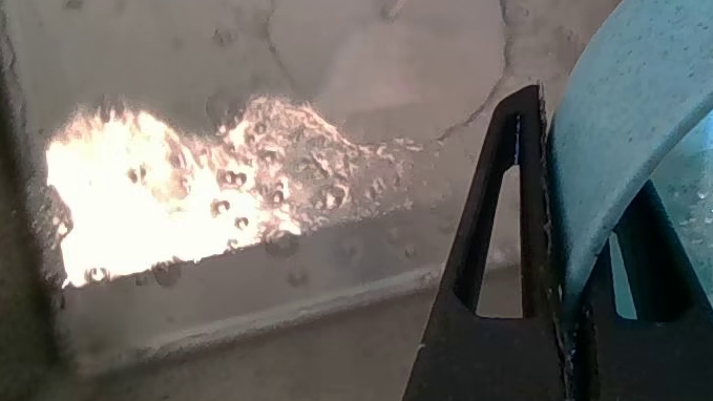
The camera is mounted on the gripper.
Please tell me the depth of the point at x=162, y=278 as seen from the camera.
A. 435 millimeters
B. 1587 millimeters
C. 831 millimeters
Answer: A.
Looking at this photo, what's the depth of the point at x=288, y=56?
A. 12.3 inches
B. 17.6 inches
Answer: B.
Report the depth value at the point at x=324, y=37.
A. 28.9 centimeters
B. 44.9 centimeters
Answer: B.
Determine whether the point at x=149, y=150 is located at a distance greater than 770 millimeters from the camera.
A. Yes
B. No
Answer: B.
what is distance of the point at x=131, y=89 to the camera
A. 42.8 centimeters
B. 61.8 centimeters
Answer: A.
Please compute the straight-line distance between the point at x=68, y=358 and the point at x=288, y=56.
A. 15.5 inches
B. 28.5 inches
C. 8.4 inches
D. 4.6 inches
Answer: C.
